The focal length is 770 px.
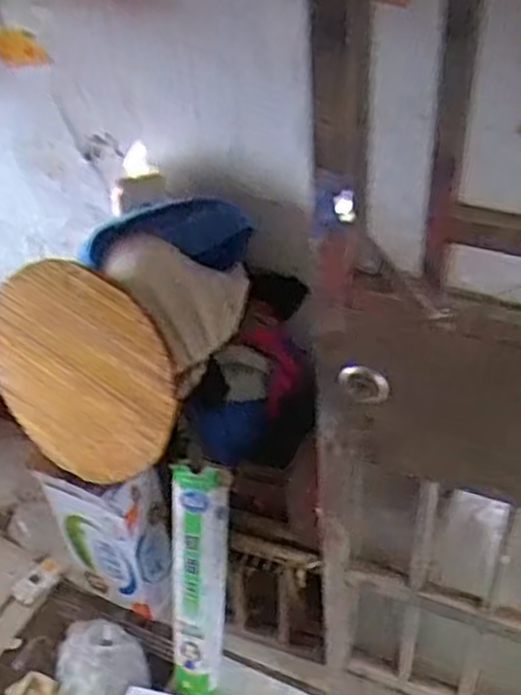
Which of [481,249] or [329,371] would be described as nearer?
[481,249]

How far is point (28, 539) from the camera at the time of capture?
195.0cm

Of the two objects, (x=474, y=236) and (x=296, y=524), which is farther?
(x=296, y=524)

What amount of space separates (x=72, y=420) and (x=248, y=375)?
1.211ft

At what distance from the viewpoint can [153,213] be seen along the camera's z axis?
5.016 feet

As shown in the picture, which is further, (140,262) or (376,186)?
(140,262)

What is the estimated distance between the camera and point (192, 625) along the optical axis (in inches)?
58.34

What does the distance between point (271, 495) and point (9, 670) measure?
721 millimetres

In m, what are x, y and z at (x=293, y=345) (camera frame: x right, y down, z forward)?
(0.070, 0.000, 1.638)

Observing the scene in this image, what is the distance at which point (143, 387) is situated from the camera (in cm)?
143.1

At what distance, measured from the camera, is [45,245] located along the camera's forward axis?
2087 mm

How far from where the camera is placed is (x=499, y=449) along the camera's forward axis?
32.90 inches

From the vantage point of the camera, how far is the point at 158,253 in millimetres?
1452

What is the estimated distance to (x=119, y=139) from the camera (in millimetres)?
1754

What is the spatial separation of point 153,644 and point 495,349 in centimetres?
124.1

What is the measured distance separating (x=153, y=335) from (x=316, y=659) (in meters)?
0.82

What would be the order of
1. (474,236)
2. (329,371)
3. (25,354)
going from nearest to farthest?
(474,236), (329,371), (25,354)

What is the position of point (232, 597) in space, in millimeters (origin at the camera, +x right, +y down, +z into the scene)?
(-64, 558, 1654)

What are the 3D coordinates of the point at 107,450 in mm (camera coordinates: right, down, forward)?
(-306, 210, 1542)

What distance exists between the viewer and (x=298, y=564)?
1386mm

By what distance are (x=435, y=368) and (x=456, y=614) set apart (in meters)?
0.47

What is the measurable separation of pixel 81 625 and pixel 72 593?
0.16 m

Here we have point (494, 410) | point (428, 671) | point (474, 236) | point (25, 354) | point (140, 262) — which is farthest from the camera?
point (25, 354)
